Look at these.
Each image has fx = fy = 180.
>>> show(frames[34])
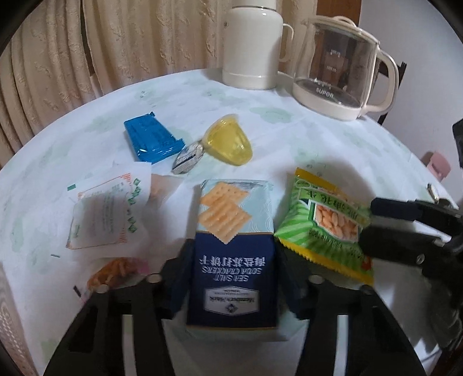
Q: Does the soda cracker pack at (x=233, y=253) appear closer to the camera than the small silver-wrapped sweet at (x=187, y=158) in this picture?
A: Yes.
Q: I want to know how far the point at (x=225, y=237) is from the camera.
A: 4.4 inches.
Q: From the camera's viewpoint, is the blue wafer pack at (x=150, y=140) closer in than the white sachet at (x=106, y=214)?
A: No.
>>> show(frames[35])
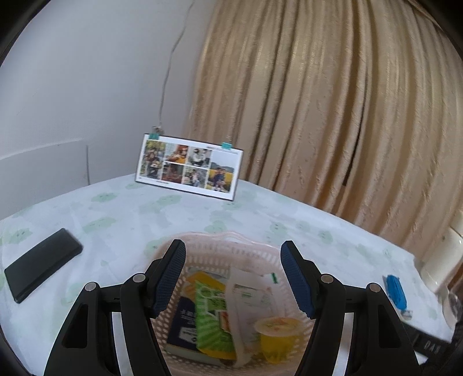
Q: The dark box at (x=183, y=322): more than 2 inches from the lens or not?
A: Yes.
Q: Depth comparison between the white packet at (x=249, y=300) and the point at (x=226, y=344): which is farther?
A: The white packet at (x=249, y=300).
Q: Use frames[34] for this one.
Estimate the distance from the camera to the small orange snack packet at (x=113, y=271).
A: 3.7 inches.
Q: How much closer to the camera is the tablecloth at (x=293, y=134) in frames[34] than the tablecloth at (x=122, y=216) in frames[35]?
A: 3.1 inches.
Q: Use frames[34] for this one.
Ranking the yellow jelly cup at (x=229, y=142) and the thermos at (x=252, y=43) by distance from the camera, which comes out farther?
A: The thermos.
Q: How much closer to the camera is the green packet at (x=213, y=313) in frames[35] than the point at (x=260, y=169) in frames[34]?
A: 1.7 inches.
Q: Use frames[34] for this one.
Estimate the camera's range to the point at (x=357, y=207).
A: 5.3 inches.
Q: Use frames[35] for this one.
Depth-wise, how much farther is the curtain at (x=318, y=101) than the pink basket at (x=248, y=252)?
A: 21.8 inches.
